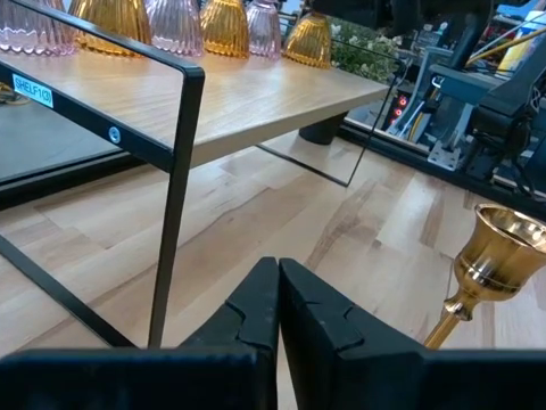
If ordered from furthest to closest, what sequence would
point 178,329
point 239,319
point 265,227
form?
point 265,227
point 178,329
point 239,319

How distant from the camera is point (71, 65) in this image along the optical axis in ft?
0.680

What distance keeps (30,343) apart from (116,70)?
164 millimetres

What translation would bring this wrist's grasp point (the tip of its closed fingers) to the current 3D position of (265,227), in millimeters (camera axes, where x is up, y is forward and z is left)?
(1, 209, 9)

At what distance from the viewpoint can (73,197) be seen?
296 mm

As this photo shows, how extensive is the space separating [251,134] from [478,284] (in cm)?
13.3

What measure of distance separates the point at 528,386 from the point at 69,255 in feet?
0.871

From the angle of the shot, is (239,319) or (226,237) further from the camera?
(226,237)

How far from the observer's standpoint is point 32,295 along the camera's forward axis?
21.0 cm

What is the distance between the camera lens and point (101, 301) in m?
0.218

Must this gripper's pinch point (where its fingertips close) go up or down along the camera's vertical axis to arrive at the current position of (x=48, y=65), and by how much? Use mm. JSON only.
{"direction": "up", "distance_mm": 99}

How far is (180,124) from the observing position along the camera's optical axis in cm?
14.4

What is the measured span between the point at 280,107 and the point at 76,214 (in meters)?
0.176

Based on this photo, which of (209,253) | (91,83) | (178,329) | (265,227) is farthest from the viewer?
(265,227)

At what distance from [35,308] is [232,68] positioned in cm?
24.1

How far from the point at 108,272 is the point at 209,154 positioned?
120 mm

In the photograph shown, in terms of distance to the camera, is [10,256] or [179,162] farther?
[10,256]

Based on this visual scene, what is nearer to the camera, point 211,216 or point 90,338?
point 90,338

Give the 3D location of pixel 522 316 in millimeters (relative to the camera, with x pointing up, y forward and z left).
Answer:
(-88, 304, -197)

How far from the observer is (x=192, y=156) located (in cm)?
16.6

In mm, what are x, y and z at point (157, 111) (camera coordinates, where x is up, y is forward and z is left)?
(47, 182, 58)

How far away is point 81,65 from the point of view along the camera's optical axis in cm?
20.9

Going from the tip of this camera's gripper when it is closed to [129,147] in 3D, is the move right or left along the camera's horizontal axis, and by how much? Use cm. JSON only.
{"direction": "left", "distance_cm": 6.6}

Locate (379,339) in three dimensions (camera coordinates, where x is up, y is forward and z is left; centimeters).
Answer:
(-2.2, 6.2, -1.7)

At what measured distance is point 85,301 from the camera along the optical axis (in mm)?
217

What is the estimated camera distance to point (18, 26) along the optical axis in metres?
0.197

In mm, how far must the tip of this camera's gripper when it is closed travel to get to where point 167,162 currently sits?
74
